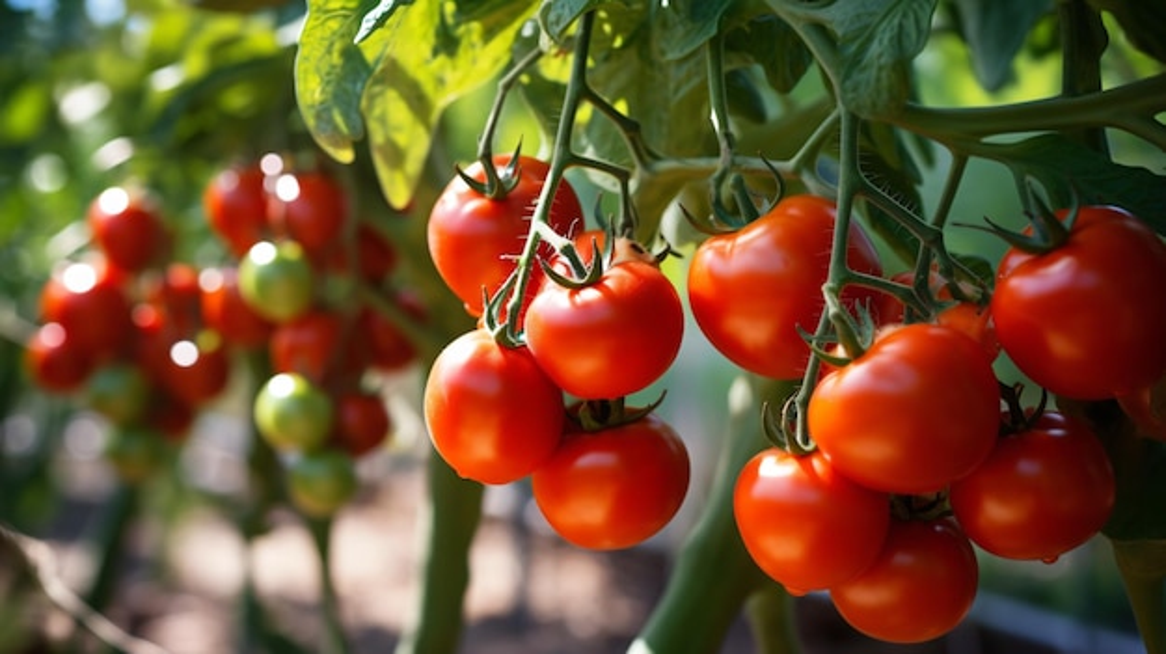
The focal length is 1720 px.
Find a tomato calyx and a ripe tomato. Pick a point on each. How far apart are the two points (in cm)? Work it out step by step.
Tomato calyx: at (608, 414), depth ~ 56.6 cm
Ripe tomato: at (772, 284), depth ~ 52.2 cm
Gap across the image ~ 6.5 cm
Depth gap = 56.6 - 52.2 = 4.4 cm
Distance = sqrt(gap across the image**2 + depth gap**2) = sqrt(6.5**2 + 4.4**2) = 7.8 cm
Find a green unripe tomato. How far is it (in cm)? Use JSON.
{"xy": [276, 280], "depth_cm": 92.9}
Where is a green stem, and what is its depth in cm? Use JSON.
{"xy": [552, 176], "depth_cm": 54.9}
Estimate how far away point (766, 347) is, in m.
0.53
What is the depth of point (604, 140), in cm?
66.1
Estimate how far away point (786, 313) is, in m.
0.53
